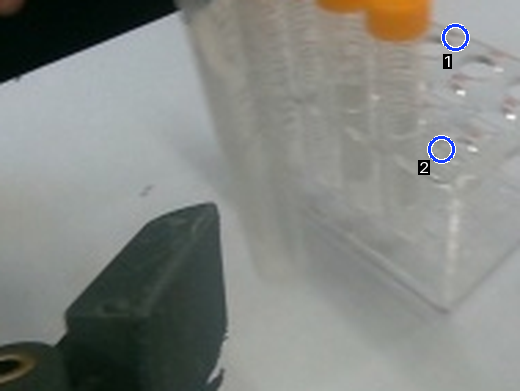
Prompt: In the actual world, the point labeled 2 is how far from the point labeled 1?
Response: Approximately 7.5 cm.

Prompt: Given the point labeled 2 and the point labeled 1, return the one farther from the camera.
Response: The point labeled 1 is more distant.

